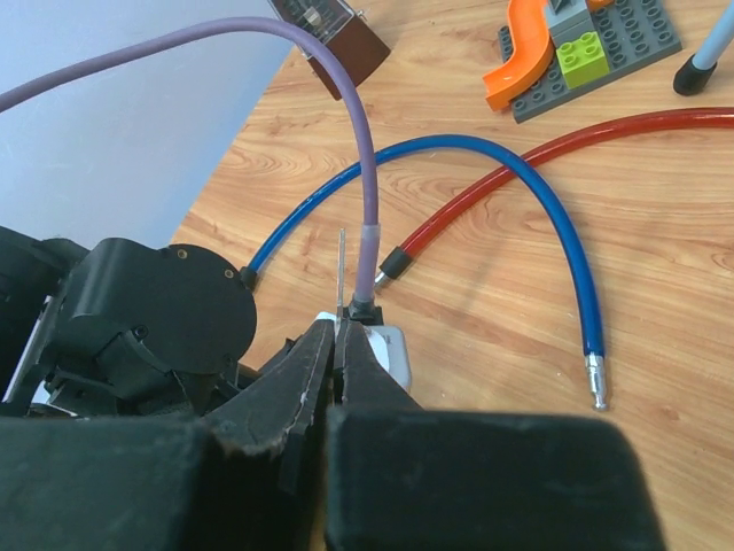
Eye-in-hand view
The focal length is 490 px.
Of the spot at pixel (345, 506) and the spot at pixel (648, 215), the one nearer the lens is the spot at pixel (345, 506).
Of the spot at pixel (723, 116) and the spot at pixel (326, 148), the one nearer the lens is the spot at pixel (723, 116).
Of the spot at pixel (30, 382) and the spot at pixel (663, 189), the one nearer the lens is the spot at pixel (30, 382).
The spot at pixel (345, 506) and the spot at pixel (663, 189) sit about 36.9 centimeters from each other.
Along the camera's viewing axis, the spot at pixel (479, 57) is 51.0 centimeters out.
